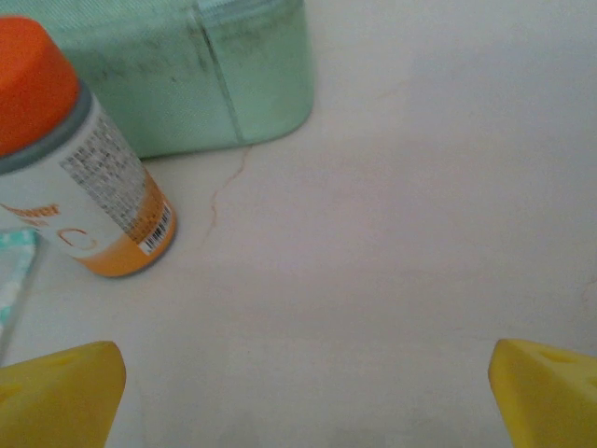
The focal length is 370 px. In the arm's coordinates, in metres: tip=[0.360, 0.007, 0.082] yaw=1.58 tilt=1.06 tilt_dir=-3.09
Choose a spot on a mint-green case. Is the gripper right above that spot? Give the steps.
Mint-green case: at (189, 75)
Where the gripper would land: (318, 404)
Error right in the picture ≈ -0.058 m
Error up in the picture ≈ 0.141 m
Picture right, in the arm's axes = (cos(yaw), sin(yaw)) = (cos(1.58), sin(1.58)) = (-0.009, 1.000)
Picture up, in the arm's axes = (-sin(yaw), cos(yaw)) = (-1.000, -0.009)
Move = error right × picture right + error up × picture up = -0.058 × (-0.009, 1.000) + 0.141 × (-1.000, -0.009) = (-0.140, -0.059) m
Target = tip + move = (0.360, 0.007) + (-0.140, -0.059) = (0.220, -0.052) m
Length of the move = √((-0.140)² + (-0.059)²) = 0.152 m
Lined up (within 0.02 m)? 0.152 ≥ 0.02, so no
